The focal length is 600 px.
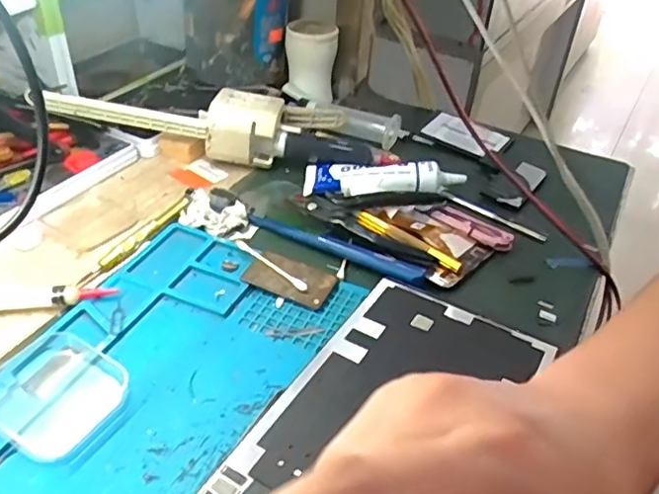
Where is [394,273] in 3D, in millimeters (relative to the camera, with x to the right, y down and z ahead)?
(47, 19, 431)

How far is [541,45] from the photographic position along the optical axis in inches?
75.29

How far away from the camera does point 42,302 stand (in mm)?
403

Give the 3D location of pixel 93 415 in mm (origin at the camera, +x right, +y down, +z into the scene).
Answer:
(-129, 92, 330)

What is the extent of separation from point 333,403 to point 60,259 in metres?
0.237

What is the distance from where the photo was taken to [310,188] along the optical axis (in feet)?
1.682

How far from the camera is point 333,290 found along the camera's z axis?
42.4 centimetres

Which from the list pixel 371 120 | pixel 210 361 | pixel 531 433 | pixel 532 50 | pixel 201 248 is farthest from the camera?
pixel 532 50

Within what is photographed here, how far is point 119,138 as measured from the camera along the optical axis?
1.844ft

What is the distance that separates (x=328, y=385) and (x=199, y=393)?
0.075m

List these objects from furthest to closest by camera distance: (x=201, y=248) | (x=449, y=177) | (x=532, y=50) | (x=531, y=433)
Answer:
(x=532, y=50)
(x=449, y=177)
(x=201, y=248)
(x=531, y=433)

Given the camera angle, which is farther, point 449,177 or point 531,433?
point 449,177

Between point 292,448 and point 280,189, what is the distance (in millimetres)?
261

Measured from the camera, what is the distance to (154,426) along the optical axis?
0.330 m

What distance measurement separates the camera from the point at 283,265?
43.0 centimetres

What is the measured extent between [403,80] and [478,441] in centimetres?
55.1

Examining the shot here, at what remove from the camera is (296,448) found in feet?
1.016

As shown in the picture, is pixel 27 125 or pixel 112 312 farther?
pixel 27 125

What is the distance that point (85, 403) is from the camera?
0.335m

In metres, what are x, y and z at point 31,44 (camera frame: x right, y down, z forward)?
(-0.274, -0.185, 0.557)

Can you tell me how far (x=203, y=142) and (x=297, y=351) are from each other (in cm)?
24.7

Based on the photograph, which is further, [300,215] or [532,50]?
[532,50]
